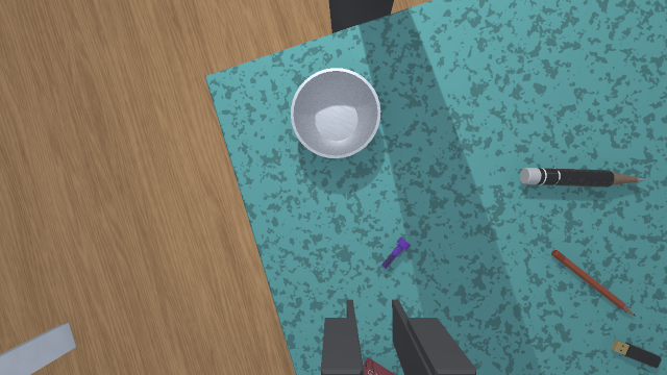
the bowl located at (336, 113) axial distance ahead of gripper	0.17 metres
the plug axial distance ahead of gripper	0.15 metres
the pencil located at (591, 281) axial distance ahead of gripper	0.16 metres
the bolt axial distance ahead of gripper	0.16 metres
